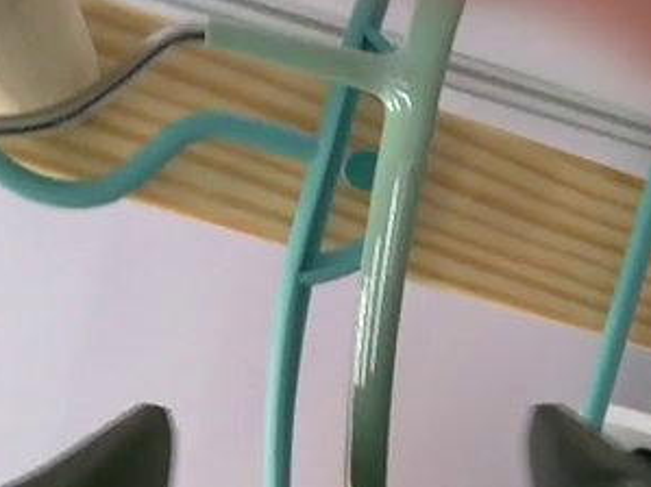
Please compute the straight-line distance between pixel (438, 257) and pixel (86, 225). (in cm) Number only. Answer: 64.8
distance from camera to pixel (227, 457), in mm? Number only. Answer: 839
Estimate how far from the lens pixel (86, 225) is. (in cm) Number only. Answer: 82.4
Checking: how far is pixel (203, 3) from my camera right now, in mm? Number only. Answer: 832
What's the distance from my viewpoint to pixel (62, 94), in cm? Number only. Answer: 18.3
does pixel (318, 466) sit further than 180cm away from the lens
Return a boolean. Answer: False
